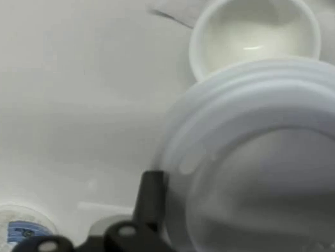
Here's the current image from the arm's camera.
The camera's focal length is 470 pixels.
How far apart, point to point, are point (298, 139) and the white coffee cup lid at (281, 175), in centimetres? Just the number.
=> 1.4
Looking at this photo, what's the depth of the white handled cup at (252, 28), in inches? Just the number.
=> 10.2
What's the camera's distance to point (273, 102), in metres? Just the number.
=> 0.136
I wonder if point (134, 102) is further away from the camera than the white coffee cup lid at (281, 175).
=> Yes
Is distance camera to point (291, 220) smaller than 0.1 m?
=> No
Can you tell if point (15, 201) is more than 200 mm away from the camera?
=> Yes
